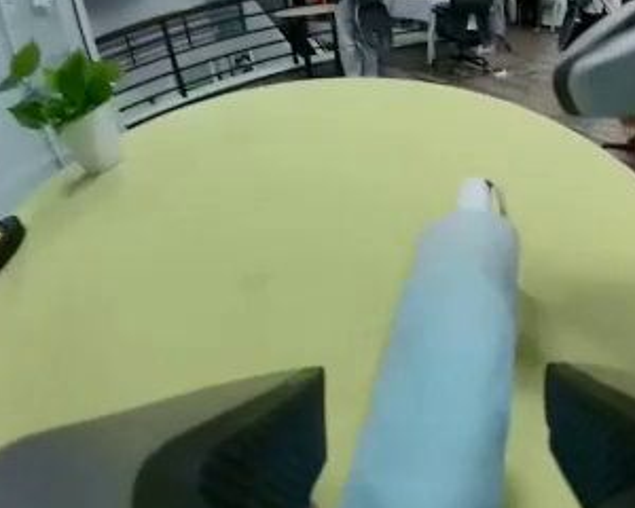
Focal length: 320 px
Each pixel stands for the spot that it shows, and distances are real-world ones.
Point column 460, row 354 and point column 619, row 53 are 5.5 inches apart.
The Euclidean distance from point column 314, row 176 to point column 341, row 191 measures 1.9 inches.
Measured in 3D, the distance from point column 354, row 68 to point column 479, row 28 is 52.8 inches.
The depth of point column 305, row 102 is 21.6 inches.
